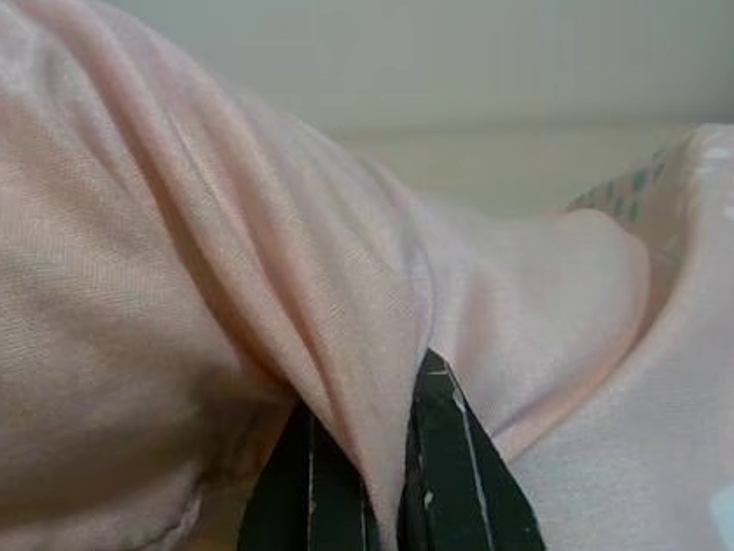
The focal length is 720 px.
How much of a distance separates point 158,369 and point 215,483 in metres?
0.026

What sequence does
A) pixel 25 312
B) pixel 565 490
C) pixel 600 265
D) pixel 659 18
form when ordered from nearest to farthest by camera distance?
pixel 25 312 → pixel 565 490 → pixel 600 265 → pixel 659 18

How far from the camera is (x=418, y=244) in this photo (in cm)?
11.6

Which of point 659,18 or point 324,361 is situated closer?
point 324,361

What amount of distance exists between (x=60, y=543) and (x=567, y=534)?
67 millimetres

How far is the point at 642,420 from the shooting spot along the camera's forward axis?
0.115 meters

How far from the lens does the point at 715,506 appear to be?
0.351ft

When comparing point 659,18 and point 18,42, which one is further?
point 659,18

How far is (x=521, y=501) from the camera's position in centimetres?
7.5

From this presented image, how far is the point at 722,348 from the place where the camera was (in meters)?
0.126

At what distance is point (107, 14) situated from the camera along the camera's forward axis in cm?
8.5

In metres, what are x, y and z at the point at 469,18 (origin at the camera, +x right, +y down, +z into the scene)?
(0.125, -0.317, 0.897)

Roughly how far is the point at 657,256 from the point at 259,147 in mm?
96

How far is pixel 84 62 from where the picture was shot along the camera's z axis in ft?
0.268

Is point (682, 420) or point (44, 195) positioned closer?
point (44, 195)

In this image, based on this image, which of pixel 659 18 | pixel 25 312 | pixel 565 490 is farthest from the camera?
pixel 659 18

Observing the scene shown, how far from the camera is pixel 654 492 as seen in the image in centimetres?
10.7

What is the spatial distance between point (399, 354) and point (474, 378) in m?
0.031

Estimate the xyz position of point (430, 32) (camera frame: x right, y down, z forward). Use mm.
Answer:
(78, -300, 893)

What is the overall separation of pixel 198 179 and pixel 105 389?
0.025m

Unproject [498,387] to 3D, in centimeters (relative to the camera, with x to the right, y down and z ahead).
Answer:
(2.0, 1.7, 10.9)

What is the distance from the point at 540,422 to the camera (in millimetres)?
112
